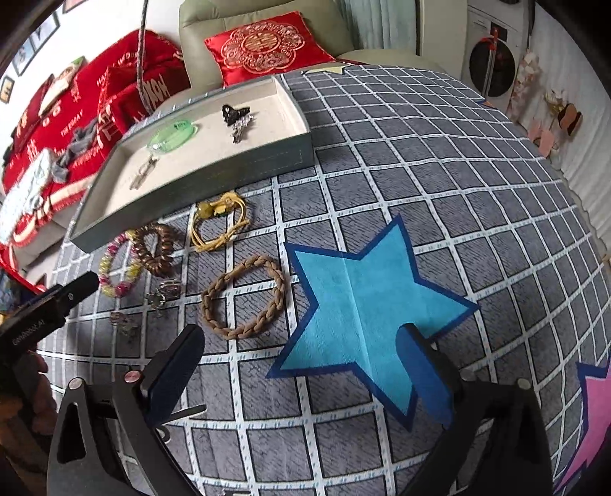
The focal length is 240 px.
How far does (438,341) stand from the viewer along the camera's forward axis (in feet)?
0.379

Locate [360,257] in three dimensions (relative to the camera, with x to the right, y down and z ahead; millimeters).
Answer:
(40, -2, 149)

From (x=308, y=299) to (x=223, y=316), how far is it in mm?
56

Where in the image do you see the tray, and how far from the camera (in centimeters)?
(214, 168), 17.1 centimeters

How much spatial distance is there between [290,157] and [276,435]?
7.84 inches

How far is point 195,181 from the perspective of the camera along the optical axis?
176 millimetres

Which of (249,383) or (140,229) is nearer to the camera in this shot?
(249,383)

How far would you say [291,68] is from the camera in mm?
606

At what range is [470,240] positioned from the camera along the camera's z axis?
141mm

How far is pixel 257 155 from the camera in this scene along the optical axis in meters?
0.172

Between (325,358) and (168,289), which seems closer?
(325,358)

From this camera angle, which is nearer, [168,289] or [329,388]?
[329,388]

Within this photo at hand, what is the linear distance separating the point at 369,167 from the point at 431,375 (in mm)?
171

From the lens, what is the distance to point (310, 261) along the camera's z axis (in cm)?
15.3

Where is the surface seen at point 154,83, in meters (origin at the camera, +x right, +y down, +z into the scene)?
(-0.684, -0.839, 0.708)

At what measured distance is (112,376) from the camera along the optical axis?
5.14 inches

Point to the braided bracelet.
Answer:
(243, 298)

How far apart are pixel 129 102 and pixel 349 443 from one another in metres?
1.069

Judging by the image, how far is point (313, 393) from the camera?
11.5cm
